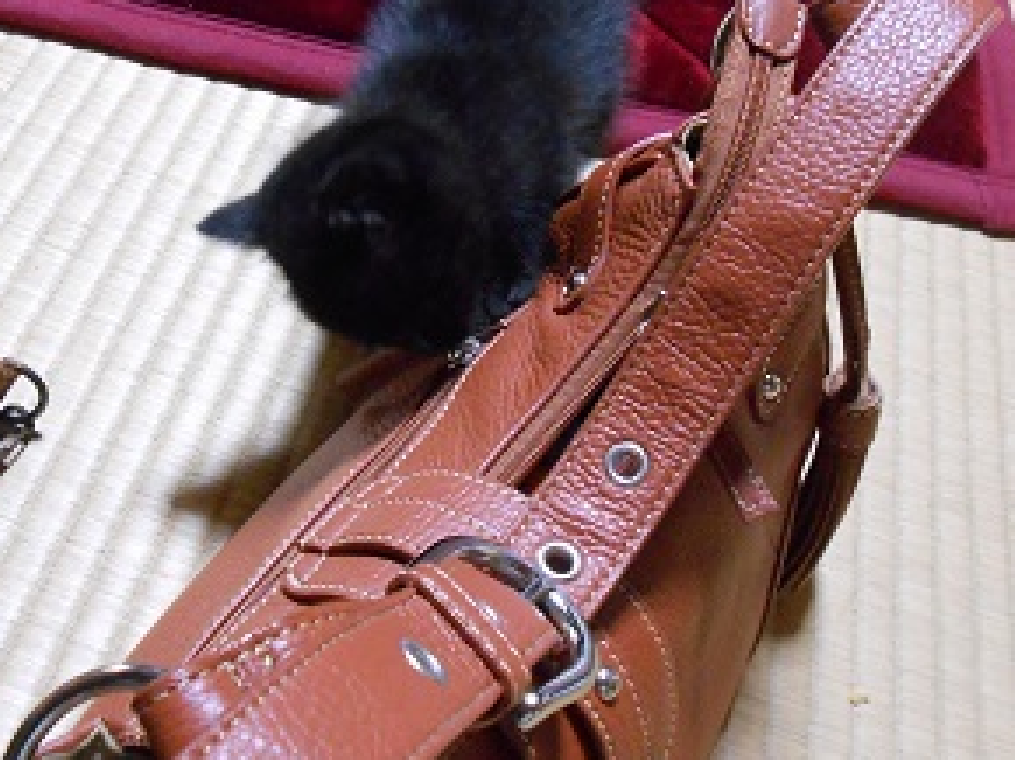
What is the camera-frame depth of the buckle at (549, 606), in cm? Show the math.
Edge pixels: (451, 536), (555, 713)
True span across the line of sight ≈ 4.3 cm
Apparent span = √((555 - 451)² + (713 - 536)²) = 205 px
Focal length ≈ 1190 px
Depth = focal length · true span / apparent span = 1190 · 4.3 / 205 = 25.0 cm
